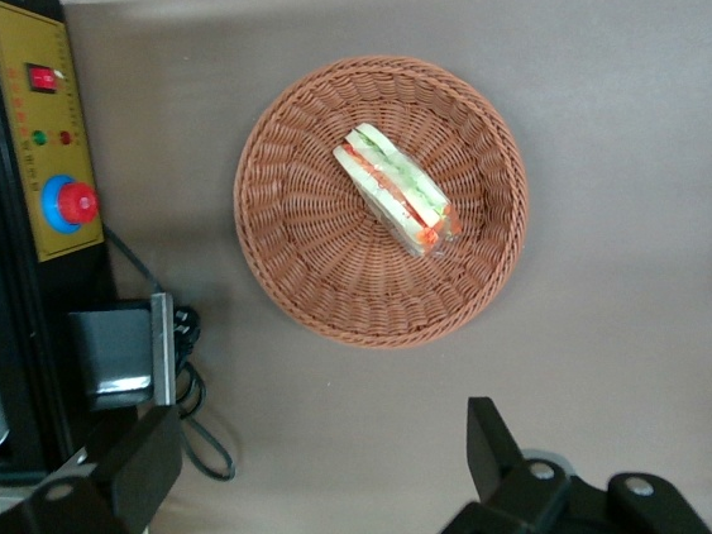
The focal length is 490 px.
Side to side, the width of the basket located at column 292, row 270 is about 29.1 cm.
